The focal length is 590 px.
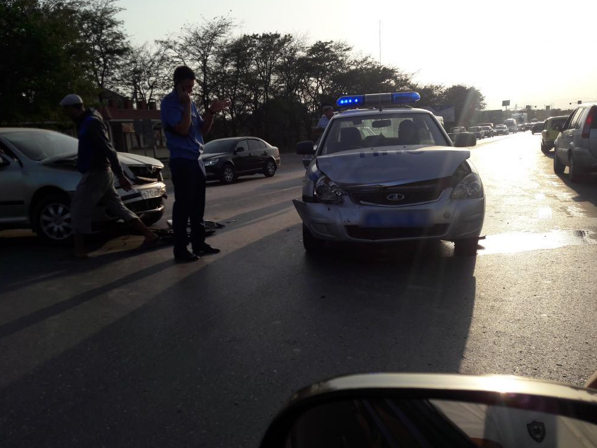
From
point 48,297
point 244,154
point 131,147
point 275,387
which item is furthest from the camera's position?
point 131,147

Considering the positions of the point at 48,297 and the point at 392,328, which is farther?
the point at 48,297

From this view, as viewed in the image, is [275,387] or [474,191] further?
[474,191]

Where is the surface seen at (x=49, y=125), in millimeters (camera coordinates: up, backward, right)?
(5077, -30245, -12872)

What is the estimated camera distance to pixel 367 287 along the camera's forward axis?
5.26 metres

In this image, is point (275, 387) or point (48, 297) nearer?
point (275, 387)

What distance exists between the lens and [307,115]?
54784 mm

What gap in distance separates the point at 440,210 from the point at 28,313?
377 cm

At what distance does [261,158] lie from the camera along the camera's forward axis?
20.6m

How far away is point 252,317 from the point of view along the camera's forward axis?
451 cm

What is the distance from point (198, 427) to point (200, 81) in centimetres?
4582

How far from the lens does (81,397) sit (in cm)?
321

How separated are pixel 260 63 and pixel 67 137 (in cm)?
4232

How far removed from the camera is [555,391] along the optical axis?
97 cm

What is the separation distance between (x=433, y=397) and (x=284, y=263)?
5.27 metres

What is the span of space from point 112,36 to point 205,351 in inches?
1803

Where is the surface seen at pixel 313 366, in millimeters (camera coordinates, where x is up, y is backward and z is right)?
(-846, -3468, 87)

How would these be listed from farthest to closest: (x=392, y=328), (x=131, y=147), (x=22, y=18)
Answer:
(x=131, y=147) > (x=22, y=18) > (x=392, y=328)

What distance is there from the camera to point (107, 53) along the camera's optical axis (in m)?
45.4

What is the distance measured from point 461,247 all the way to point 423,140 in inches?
62.8

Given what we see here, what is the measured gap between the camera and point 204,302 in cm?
497

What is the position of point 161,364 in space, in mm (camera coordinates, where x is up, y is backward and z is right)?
(-875, -3636, -856)

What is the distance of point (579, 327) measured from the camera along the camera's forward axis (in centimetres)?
396
